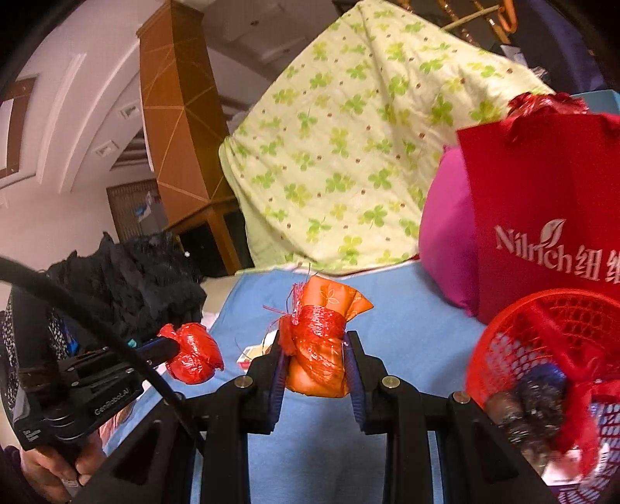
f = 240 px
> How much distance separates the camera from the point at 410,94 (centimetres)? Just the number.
58.4
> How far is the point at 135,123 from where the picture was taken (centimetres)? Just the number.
207.7
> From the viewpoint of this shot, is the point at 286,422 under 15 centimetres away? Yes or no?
no
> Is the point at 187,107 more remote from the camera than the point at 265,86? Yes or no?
no
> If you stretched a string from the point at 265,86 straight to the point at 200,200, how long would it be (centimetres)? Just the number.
310.8
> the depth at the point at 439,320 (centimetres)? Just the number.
41.2
